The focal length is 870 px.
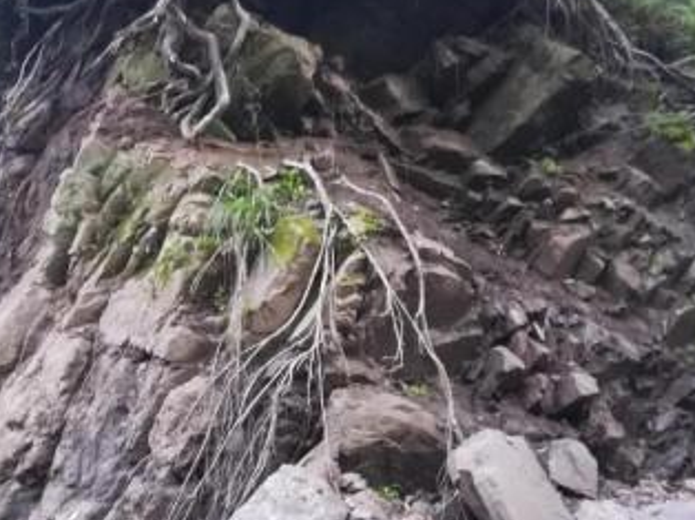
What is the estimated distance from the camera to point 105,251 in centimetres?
569

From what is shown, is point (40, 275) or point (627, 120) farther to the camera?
point (627, 120)

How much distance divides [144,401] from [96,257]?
130cm

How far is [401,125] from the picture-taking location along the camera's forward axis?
708cm

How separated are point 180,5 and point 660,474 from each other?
4.65 meters

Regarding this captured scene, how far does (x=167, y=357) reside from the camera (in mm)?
4868

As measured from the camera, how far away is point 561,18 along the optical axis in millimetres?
7478

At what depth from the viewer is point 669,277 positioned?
21.2ft

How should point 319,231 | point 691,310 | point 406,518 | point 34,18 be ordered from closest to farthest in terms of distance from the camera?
point 406,518
point 319,231
point 691,310
point 34,18

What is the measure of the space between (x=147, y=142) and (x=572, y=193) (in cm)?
316

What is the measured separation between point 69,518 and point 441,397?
7.02 ft

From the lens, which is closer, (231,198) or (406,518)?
(406,518)

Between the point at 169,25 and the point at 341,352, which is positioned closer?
the point at 341,352

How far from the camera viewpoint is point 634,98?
24.4ft

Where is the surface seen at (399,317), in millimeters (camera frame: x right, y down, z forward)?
(296, 328, 5051)

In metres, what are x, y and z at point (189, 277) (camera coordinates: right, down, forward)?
(-0.92, 0.10, 5.06)

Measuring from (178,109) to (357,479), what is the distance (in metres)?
3.14

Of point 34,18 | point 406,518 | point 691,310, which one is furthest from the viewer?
point 34,18

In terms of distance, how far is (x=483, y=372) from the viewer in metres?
5.35

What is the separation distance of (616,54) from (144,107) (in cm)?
405

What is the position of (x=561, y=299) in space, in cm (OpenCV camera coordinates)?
(148, 27, 611)

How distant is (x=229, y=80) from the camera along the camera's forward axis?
20.5 feet

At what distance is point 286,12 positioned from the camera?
24.8 ft
